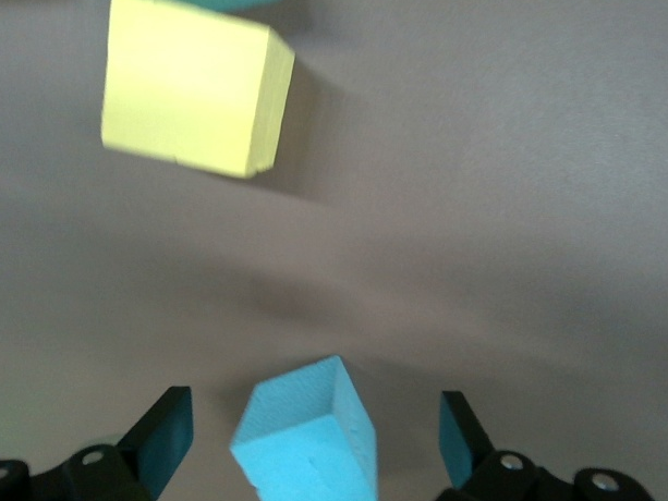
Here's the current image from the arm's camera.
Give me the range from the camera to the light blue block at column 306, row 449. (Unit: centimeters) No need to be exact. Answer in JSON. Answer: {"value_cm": 21}
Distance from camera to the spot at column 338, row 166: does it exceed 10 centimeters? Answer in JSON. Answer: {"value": true}
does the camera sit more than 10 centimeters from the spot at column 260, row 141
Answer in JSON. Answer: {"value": true}
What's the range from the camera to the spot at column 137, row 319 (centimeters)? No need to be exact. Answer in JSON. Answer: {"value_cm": 26}
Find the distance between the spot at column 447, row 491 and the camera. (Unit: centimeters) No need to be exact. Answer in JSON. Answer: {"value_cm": 9}
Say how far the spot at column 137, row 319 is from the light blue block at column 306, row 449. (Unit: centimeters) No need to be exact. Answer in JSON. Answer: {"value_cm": 13}
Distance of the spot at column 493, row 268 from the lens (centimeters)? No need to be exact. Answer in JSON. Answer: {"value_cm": 24}
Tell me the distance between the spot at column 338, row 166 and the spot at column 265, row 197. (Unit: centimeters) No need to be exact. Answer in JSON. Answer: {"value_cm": 4}
